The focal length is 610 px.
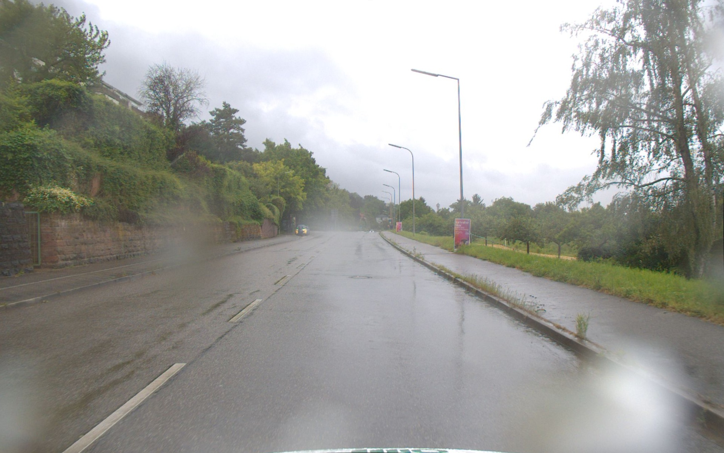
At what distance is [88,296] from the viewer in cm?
1317

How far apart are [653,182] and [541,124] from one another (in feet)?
15.2

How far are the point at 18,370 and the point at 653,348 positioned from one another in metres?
7.03

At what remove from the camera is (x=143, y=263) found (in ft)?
73.5

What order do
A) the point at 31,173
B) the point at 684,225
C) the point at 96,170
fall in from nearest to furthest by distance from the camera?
the point at 31,173 → the point at 684,225 → the point at 96,170

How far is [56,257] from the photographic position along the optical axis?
1888 centimetres

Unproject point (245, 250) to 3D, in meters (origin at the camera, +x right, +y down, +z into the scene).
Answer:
(-7.05, 1.50, 35.16)

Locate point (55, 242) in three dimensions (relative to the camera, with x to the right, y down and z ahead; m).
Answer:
(-9.82, 0.59, 19.12)

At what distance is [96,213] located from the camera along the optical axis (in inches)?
859

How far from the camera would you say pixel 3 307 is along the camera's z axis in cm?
1094

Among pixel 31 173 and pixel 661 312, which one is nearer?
pixel 661 312

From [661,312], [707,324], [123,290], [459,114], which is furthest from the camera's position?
[459,114]

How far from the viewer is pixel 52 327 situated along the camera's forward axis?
9234 millimetres

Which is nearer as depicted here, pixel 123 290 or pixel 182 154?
pixel 123 290

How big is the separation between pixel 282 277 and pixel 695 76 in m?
15.5

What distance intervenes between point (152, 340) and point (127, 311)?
122 inches

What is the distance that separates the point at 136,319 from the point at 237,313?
166 cm

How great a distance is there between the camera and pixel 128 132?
93.7 feet

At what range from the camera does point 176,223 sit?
1248 inches

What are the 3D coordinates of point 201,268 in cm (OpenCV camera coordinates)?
(-593, 155, 2170)

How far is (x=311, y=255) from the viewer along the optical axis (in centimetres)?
3105

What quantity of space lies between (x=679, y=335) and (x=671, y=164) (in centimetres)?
1764

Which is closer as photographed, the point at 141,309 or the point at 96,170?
the point at 141,309
